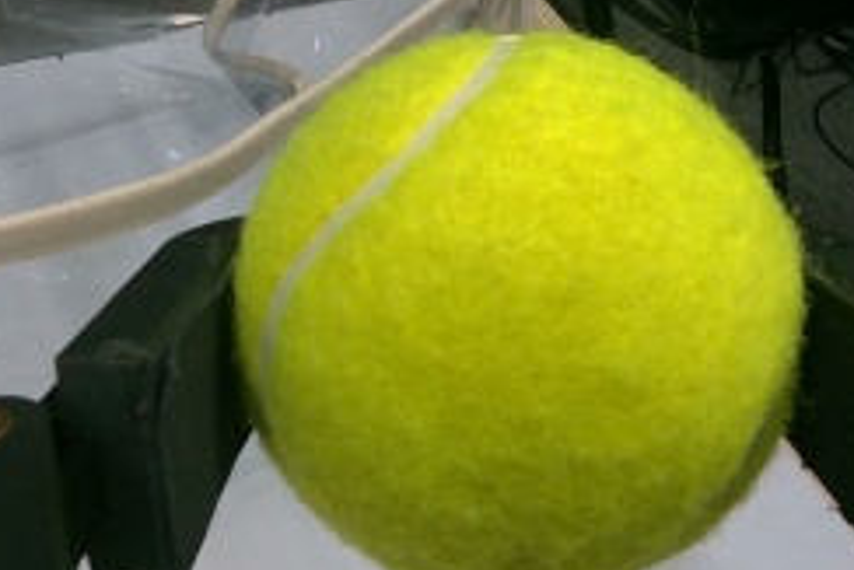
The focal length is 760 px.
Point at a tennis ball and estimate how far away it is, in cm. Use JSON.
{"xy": [519, 302], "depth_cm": 6.8}
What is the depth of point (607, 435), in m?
0.068
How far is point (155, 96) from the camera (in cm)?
42.4
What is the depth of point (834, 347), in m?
0.081
